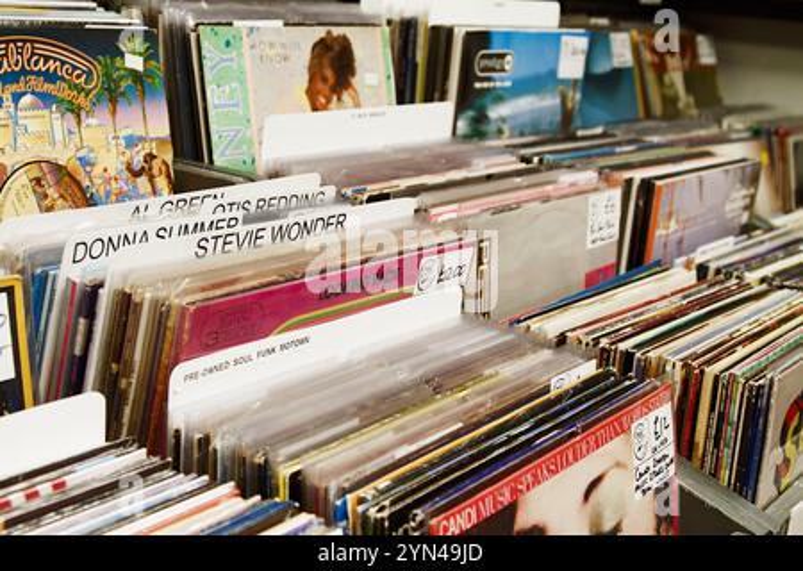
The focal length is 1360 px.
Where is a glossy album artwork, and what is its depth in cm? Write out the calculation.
Position in the image: (286, 79)
Opposite edges: (207, 100), (389, 50)
Span in the image = √((389 − 207)² + (100 − 50)²) = 189 px
True span ≈ 28.4 cm
Distance = focal length × true span / span in the image = 1360 × 28.4 / 189 = 204.4 cm
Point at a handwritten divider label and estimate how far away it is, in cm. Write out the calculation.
Position in the image: (653, 450)
Opposite edges: (643, 496), (661, 407)
Span in the image = √((661 − 643)² + (496 − 407)²) = 91 px
True span ≈ 10.7 cm
Distance = focal length × true span / span in the image = 1360 × 10.7 / 91 = 159.9 cm
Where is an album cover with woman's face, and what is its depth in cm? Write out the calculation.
Position in the image: (584, 484)
Opposite edges: (434, 534), (673, 452)
Span in the image = √((673 − 434)² + (534 − 452)²) = 253 px
True span ≈ 27.9 cm
Distance = focal length × true span / span in the image = 1360 × 27.9 / 253 = 150.0 cm
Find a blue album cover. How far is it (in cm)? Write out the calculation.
Position in the image: (520, 82)
Opposite edges: (455, 106), (584, 59)
Span in the image = √((584 − 455)² + (106 − 59)²) = 137 px
True span ≈ 24.6 cm
Distance = focal length × true span / span in the image = 1360 × 24.6 / 137 = 244.2 cm
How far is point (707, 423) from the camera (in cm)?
178.3
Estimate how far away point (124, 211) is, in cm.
164.6
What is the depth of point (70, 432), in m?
1.416
